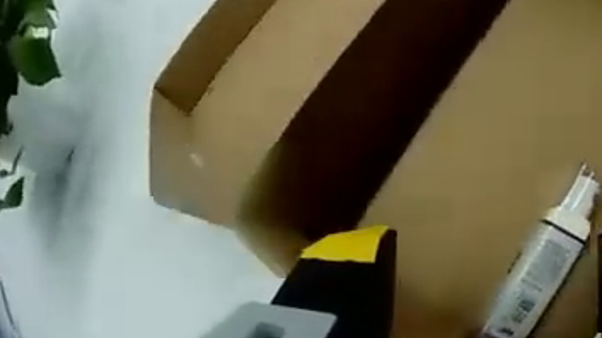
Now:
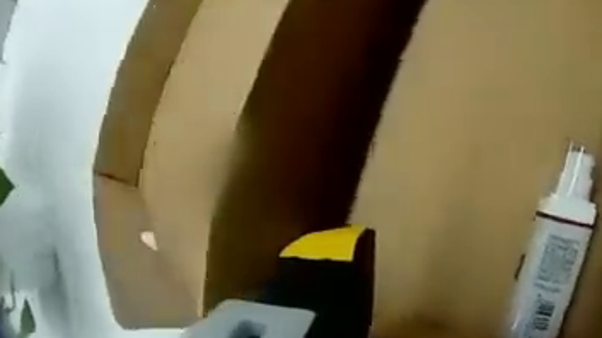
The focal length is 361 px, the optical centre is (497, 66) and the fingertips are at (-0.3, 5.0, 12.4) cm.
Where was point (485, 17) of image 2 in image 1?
[533, 56]
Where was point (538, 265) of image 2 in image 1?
[530, 263]
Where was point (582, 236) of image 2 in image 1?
[574, 247]
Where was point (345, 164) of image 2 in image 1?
[384, 153]
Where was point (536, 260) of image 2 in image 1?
[530, 258]
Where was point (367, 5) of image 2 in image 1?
[438, 24]
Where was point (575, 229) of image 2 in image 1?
[570, 240]
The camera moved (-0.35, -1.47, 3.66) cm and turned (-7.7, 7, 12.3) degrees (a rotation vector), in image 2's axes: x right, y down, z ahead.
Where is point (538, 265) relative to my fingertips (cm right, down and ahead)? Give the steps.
Match in image 1: (530, 263)
Lens distortion: large, but it mostly cancels out here
Corrected for the turn = (530, 263) rotated by (7.7, -7, -12.3) degrees = (519, 197)
Parallax in y = 197 - 265 = -68 px
Pixels from centre = 197 - 66 = 131 px
Depth = (focal length * move down - pixels from centre * move ahead) / parallax = (361 * (-1.47) - 131 * 3.66) / (-68) = (-530.67 - 479.46) / (-68) = -1010.13 / (-68) = 14.9 cm
Right of the camera: about 1.9 cm
Down from the camera: about 9.2 cm
From the fingertips = (right, down, depth) - fingertips = (1.9, 9.2, 14.9) - (-0.3, 5.0, 12.4) = (2.2, 4.2, 2.5) cm
Between the fingers? no
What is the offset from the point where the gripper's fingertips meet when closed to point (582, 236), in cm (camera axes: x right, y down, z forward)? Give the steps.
Match in image 1: (574, 247)
Lens distortion: large, but it mostly cancels out here
Corrected for the turn = (574, 247) rotated by (7.7, -7, -12.3) degrees = (555, 173)
Parallax in y = 173 - 236 = -63 px
Pixels from centre = 173 - 66 = 107 px
Depth = (focal length * move down - pixels from centre * move ahead) / parallax = (361 * (-1.47) - 107 * 3.66) / (-63) = (-530.67 - 391.62) / (-63) = -922.29 / (-63) = 14.6 cm
Right of the camera: about 3.8 cm
Down from the camera: about 7.5 cm
From the fingertips = (right, down, depth) - fingertips = (3.8, 7.5, 14.6) - (-0.3, 5.0, 12.4) = (4.1, 2.5, 2.2) cm
Between the fingers? no
